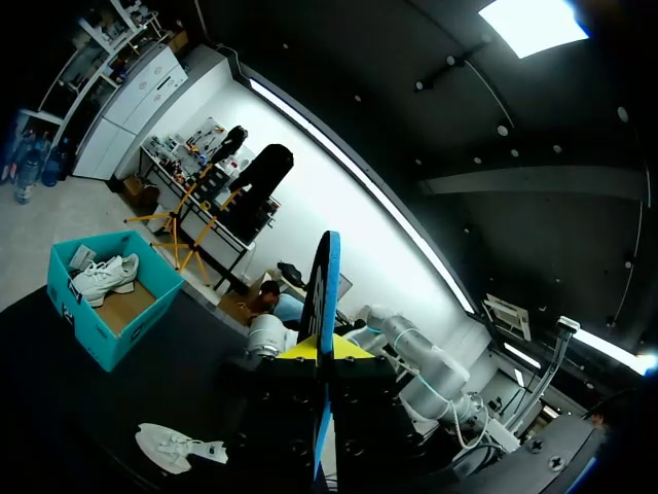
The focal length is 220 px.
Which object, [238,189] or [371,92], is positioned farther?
[371,92]

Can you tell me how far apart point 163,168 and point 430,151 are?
366.2 centimetres

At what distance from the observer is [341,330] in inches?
99.39

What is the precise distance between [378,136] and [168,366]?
3.442 meters

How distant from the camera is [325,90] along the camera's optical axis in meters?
2.607

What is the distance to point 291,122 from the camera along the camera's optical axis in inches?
116.82

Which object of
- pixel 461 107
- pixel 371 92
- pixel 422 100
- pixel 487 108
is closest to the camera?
pixel 487 108

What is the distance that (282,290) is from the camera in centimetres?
272.4

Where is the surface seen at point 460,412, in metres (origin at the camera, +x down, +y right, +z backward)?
(0.485, 0.404, -0.431)

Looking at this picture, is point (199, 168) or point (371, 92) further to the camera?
point (199, 168)

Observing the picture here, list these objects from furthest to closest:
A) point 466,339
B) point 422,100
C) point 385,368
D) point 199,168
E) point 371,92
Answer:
point 466,339, point 199,168, point 371,92, point 422,100, point 385,368

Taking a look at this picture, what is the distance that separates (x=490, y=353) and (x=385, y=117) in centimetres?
671.9

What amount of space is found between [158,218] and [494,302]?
5.201m

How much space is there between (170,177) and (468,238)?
189.49 inches

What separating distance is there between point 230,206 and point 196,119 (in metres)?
1.801

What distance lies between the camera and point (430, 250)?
10.762 feet

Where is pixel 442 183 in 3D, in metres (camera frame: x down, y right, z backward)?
(-0.886, 1.490, -2.422)

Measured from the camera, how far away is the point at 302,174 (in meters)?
3.105

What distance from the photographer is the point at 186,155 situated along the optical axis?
2.608 m

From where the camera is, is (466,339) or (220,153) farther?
(466,339)

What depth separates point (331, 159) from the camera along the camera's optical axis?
3182mm

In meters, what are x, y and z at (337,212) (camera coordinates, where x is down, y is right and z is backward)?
(-0.612, 0.164, -3.298)

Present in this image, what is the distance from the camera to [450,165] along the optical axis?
222.4cm
